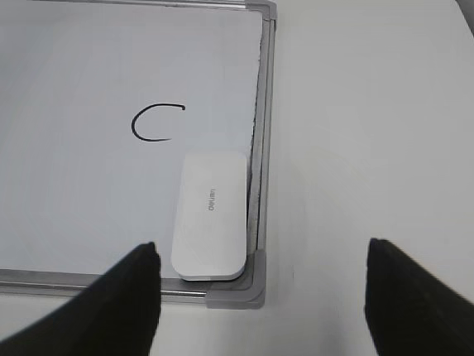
Ignore everything else; how wide is the eraser @ <210, 215>?
Answer:
The eraser @ <210, 215> has a width of 6.8 cm.
